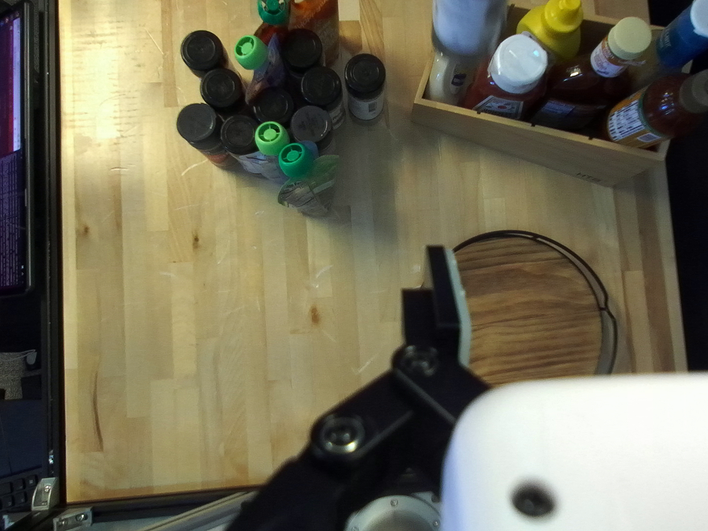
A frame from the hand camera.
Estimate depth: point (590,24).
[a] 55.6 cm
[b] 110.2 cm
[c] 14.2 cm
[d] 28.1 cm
[a]
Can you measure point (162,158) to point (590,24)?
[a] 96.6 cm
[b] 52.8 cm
[b]
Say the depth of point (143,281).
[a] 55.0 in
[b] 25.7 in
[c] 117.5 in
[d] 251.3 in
[b]
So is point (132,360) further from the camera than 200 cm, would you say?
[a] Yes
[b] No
[b]
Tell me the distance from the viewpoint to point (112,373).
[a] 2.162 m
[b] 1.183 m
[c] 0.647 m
[c]
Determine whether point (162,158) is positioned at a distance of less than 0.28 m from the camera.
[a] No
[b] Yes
[a]
